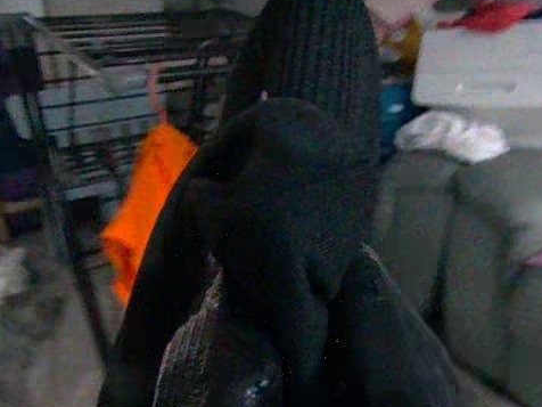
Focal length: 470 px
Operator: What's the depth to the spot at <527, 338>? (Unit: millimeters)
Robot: 943 mm.
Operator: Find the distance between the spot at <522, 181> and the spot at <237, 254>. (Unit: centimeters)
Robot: 104.9 cm.
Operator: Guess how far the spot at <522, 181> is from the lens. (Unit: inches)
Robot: 38.1 in.
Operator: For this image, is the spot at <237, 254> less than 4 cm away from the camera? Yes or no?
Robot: No.
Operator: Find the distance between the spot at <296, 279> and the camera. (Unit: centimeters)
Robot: 6.1 cm.
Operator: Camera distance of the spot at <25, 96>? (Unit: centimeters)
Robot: 105.8 cm.
